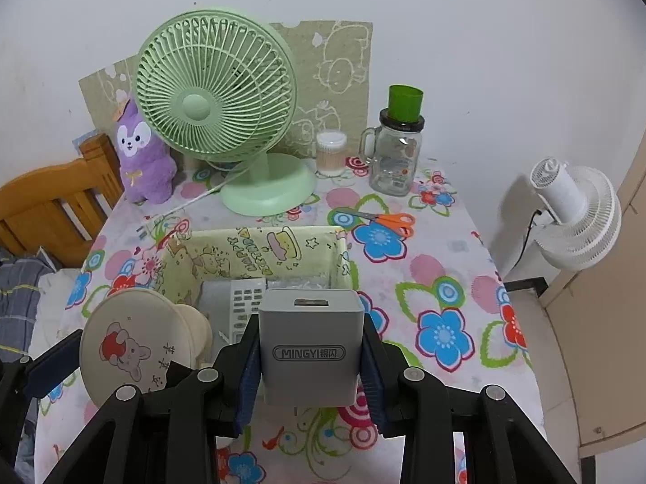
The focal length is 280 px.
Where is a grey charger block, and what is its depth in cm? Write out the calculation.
Pixel: (310, 344)
Endpoints: (260, 348), (361, 348)
Size in the image = 361 - 260 = 101 px
Actual size ~ 3.7 cm
Distance = focal length * actual size / size in the image = 280 * 3.7 / 101 = 10.3 cm
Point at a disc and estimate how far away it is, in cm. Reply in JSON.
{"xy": [132, 349], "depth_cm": 11.0}
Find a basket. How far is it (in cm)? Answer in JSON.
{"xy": [249, 245], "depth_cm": 30.1}
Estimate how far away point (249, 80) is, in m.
0.242
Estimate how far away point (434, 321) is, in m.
0.314
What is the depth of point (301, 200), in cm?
45.8
